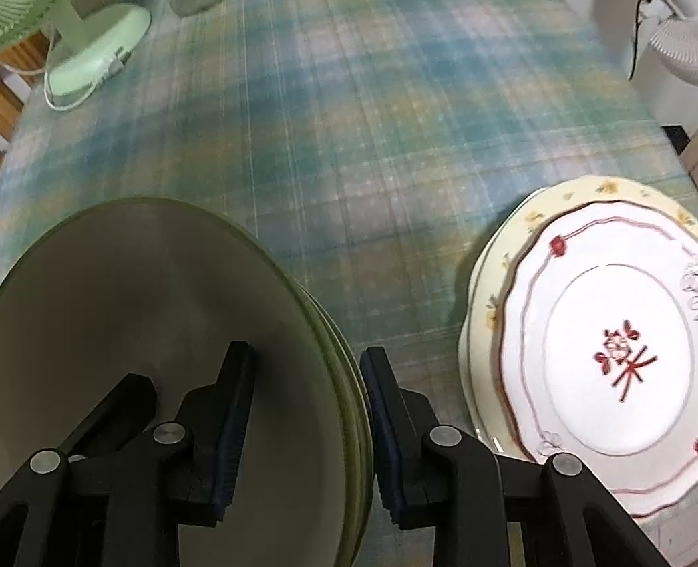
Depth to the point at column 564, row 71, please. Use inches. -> 12.0 inches
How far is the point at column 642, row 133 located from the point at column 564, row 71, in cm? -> 9.1 centimetres
